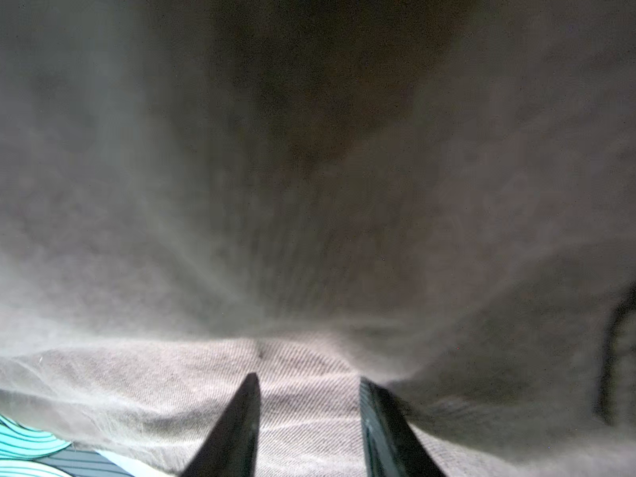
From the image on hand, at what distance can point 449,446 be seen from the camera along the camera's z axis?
0.293ft

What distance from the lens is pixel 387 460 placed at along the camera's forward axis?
74 mm

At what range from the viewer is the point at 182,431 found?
0.17 metres

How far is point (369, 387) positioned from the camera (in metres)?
0.09

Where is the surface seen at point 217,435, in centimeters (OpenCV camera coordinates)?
(-2.6, 4.8, 7.0)

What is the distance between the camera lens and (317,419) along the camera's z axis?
0.11 m

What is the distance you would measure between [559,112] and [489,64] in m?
0.01

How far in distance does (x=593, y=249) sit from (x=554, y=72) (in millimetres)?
31

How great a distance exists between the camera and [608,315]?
55 mm

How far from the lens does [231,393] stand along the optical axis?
0.12m

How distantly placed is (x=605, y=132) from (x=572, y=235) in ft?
0.06

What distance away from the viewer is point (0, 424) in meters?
0.55

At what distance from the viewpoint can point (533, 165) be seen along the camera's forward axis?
1.85 inches

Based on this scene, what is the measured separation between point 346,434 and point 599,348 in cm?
8.9

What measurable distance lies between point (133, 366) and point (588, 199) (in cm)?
18.8

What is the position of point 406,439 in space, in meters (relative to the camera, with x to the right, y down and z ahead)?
(0.022, 0.048, 0.070)

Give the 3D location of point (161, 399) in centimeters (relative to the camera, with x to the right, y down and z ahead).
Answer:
(-9.0, 8.7, 15.2)
